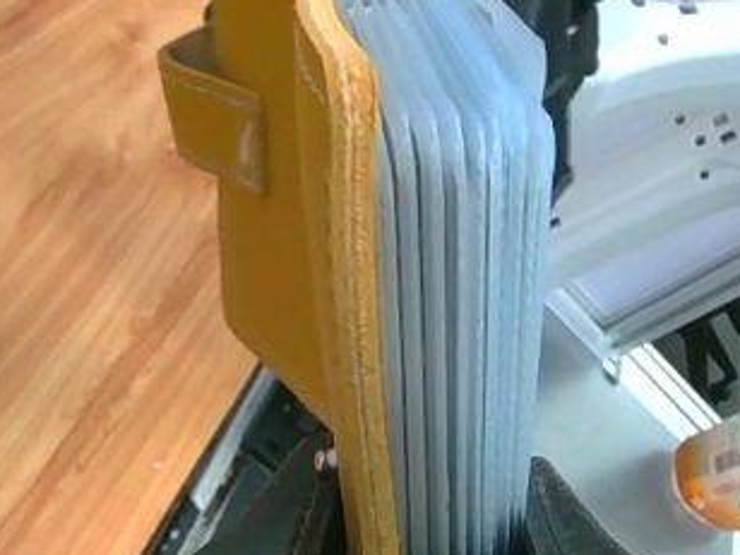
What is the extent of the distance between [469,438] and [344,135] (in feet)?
0.11

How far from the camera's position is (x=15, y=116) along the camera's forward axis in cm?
64.3

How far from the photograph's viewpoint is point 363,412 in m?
0.10

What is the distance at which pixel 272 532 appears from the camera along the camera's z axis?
106 millimetres

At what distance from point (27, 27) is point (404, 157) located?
65.0 centimetres

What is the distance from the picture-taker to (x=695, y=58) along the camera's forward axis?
1.336ft

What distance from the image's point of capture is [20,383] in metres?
0.56

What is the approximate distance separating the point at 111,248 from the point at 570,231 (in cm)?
27.6

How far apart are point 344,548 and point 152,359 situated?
52.7 cm

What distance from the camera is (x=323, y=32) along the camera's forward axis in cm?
9.7

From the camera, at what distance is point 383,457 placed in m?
0.10

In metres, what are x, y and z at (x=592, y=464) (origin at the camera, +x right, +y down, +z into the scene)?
(0.193, 0.162, 0.880)

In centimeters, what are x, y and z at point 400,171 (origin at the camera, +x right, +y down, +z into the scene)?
(0.3, -0.9, 9.1)

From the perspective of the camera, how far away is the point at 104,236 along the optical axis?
645 millimetres

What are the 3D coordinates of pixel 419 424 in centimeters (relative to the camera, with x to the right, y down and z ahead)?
(0.5, 1.4, 10.0)

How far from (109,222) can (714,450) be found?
0.58 metres

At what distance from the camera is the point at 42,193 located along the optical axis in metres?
0.63
